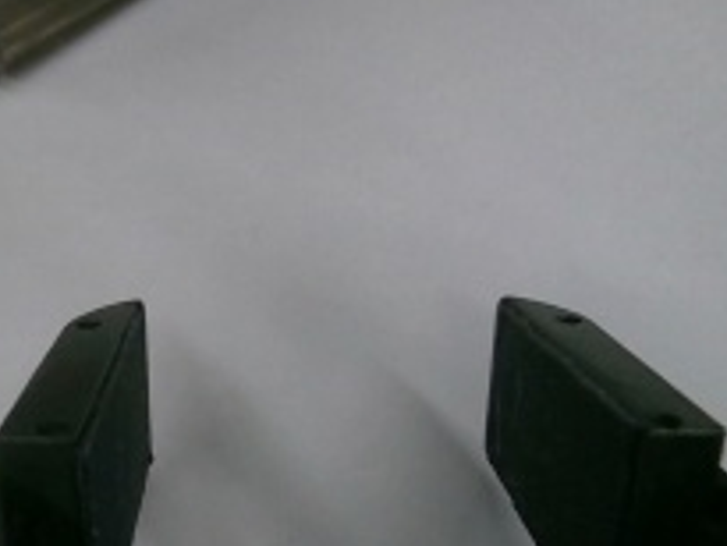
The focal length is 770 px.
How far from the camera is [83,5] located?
0.476 ft

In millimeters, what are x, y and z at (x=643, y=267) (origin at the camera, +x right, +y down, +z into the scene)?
(47, -1, 141)

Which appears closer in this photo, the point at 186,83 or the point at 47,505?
the point at 47,505

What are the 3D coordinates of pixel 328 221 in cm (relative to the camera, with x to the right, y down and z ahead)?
(-0.7, -0.9, 13.6)

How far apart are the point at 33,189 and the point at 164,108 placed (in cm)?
2.9

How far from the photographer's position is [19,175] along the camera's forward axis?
0.13 meters

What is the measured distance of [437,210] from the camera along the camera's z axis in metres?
0.14

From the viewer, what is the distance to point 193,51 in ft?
0.50

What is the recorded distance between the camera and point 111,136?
13.8 centimetres

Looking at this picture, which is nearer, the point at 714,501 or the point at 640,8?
the point at 714,501

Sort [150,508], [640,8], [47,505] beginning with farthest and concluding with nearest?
[640,8]
[150,508]
[47,505]

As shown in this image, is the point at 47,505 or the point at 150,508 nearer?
the point at 47,505

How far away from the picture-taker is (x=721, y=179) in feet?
0.51

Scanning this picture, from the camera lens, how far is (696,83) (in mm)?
167

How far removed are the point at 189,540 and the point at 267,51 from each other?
96 millimetres

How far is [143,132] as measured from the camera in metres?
0.14

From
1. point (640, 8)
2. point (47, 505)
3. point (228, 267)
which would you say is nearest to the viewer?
point (47, 505)

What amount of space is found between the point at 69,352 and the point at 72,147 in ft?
0.23

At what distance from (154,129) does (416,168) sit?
0.05m

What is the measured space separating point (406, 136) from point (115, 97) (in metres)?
0.06

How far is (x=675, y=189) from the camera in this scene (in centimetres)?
15.1

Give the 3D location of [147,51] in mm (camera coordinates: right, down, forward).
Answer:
(-43, -44, 150)

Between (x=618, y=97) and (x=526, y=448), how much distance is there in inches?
3.77
